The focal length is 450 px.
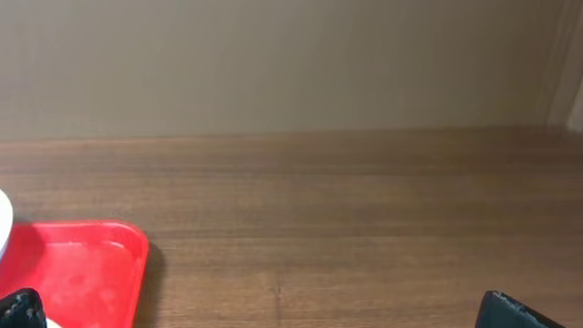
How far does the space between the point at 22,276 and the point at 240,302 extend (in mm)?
179

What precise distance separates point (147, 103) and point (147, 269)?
11.26 inches

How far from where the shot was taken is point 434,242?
426 millimetres

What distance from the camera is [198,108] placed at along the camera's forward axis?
605mm

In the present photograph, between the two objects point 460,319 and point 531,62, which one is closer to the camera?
point 460,319

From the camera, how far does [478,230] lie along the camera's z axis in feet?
1.468

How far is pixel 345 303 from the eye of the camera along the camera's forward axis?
352 mm

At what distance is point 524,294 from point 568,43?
0.428m

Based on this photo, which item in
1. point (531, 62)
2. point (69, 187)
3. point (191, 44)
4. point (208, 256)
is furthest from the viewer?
point (531, 62)

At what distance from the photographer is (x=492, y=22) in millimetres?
608

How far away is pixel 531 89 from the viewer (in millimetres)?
667

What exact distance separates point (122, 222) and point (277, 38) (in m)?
0.309

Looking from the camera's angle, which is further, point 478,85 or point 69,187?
point 478,85

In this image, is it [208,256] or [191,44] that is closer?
[208,256]

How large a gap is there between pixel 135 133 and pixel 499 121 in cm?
53.1

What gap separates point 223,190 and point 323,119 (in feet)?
0.698

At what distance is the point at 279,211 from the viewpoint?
0.460 meters

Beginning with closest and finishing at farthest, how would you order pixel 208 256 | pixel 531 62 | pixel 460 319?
pixel 460 319
pixel 208 256
pixel 531 62

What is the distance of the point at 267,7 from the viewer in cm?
55.4

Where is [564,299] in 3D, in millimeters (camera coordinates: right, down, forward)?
(213, 106, 369)

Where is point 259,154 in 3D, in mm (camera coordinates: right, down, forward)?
(-42, -13, 576)

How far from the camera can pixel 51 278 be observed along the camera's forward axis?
13.84 inches

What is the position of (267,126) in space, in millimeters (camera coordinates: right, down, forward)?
(-34, -53, 634)
